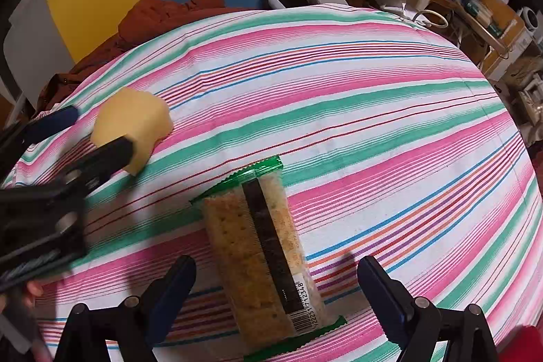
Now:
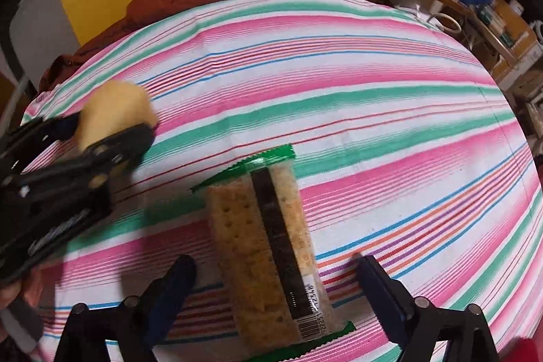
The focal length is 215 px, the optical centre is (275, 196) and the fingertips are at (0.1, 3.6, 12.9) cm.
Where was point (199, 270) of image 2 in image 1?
[199, 274]
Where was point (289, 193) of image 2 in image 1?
[278, 200]
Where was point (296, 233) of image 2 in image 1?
[285, 236]
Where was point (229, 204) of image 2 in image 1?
[224, 214]
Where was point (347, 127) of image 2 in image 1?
[332, 135]
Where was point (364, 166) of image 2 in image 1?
[349, 170]
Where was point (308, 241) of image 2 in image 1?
[296, 243]
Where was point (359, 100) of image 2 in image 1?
[344, 107]
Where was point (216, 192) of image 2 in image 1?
[212, 204]
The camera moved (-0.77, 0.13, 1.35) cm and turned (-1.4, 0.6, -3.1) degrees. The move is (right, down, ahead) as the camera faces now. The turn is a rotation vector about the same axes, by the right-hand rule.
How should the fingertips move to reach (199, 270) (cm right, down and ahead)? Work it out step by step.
Same point in image 1: (199, 274)
Lens distortion: small
With the camera's turn undone = (199, 274) rotated by (1.4, -0.6, 3.1) degrees = (193, 264)
Parallax in x = 193 − 199 = -6 px, too small to triangulate
Estimated depth ≈ 12.7 cm
Right of the camera ≈ -5.0 cm
Down from the camera ≈ 4.8 cm
From the fingertips = (right, down, depth) − fingertips = (-5.0, 4.8, 12.7) − (0.1, 3.6, 12.9) = (-5.1, 1.2, -0.2) cm
If I closed now, would that point be between the fingertips? no
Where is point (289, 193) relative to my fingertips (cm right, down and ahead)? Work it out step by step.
Same point in image 1: (278, 200)
Lens distortion: small
With the camera's turn undone = (278, 200) rotated by (1.4, -0.6, 3.1) degrees = (276, 195)
Parallax in x = 276 − 289 = -13 px
Pixels from centre = 276 − 275 = 1 px
Depth = (focal length × move right − pixels from centre × move ahead) / parallax = (215 × (-0.77) − 1 × 1.35) / (-13) = (-165.55 − 1.35) / (-13) = -166.9 / (-13) = 12.8 cm
Right of the camera = (x − centre x) × depth / focal length = (289 − 275) × 12.8 / 215 = 0.8 cm
Down from the camera = (y − centre y) × depth / focal length = (193 − 196) × 12.8 / 215 = -0.2 cm
From the fingertips = (right, down, depth) − fingertips = (0.8, -0.2, 12.8) − (0.1, 3.6, 12.9) = (0.7, -3.8, -0.1) cm
If I closed now, would that point be between the fingertips? no
